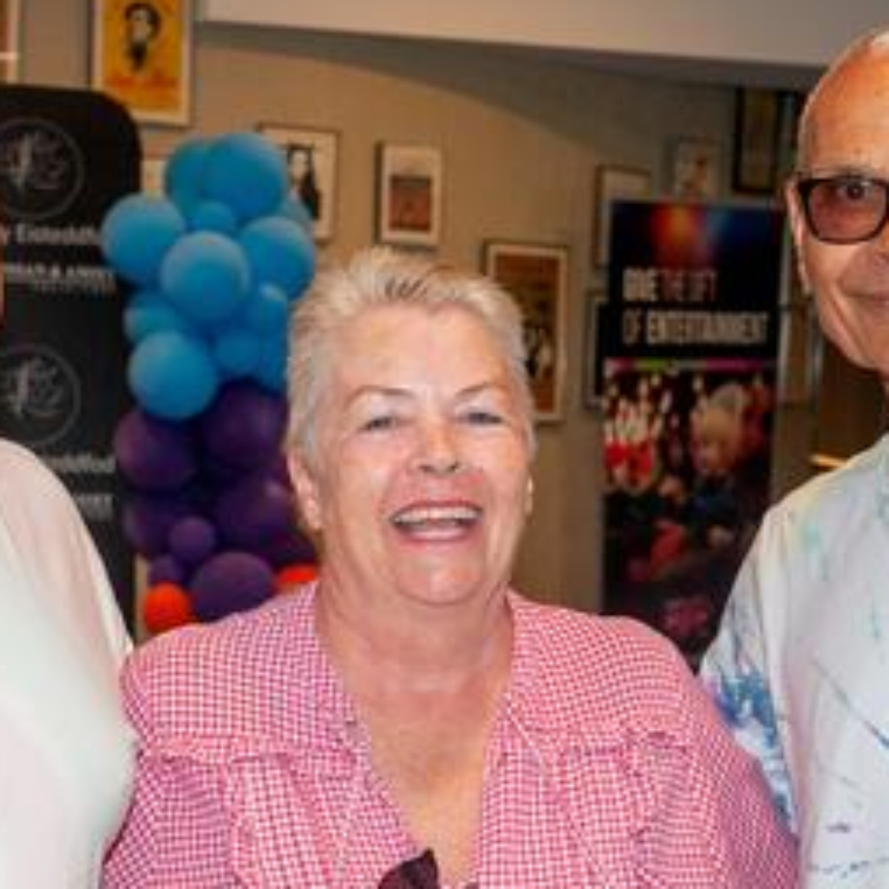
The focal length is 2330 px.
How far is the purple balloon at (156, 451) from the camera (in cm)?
517.6
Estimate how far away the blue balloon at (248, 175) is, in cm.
531.6
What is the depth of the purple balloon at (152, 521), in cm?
527.7
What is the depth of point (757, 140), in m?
8.836
